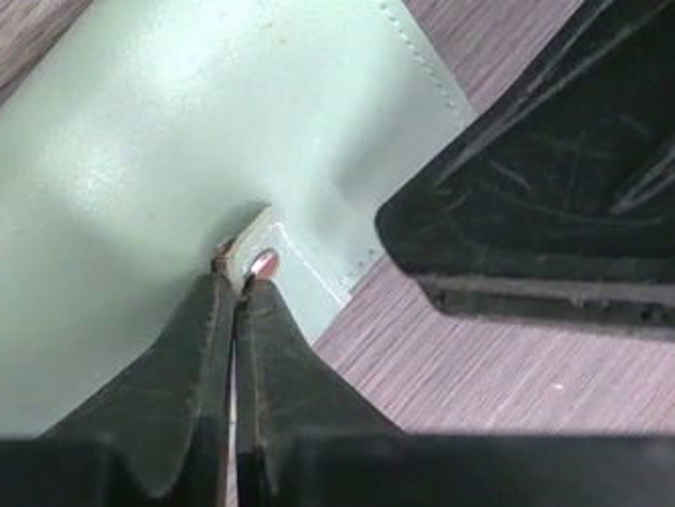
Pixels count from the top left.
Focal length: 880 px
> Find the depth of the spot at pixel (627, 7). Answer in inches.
Maybe 4.8 inches.
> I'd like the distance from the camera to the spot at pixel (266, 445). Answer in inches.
I'd say 3.1 inches.
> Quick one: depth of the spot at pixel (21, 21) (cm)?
I'd estimate 13.6 centimetres.
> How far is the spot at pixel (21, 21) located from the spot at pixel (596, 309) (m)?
Looks like 0.099 metres.
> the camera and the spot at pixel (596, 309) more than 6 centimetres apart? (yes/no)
Yes.
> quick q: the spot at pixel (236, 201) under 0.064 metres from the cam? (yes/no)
No.
